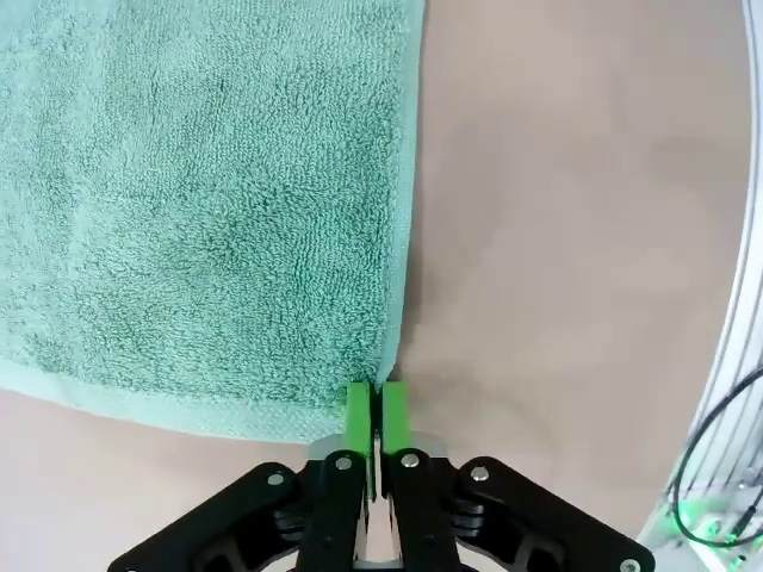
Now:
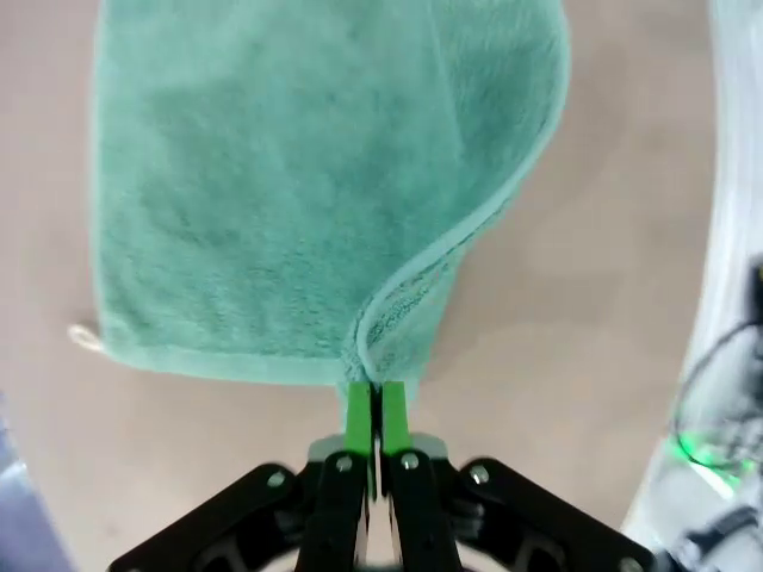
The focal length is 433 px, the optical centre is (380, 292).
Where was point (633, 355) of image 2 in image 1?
[595, 428]
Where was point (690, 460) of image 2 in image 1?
[687, 536]
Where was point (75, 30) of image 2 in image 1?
out of view
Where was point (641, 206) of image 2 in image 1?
[616, 159]
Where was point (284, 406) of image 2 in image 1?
[77, 435]
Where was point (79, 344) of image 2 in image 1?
out of view
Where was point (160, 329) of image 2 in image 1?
out of view
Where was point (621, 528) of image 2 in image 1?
out of view
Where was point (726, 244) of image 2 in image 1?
[759, 255]
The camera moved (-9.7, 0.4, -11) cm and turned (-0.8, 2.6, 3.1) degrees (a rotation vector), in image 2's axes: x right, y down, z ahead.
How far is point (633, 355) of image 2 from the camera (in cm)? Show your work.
In image 1: (595, 428)
Lens distortion: too large to triangulate
Depth ~ 27.1 cm
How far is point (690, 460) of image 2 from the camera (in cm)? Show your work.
In image 1: (687, 536)
Lens distortion: too large to triangulate
Depth ~ 44.0 cm
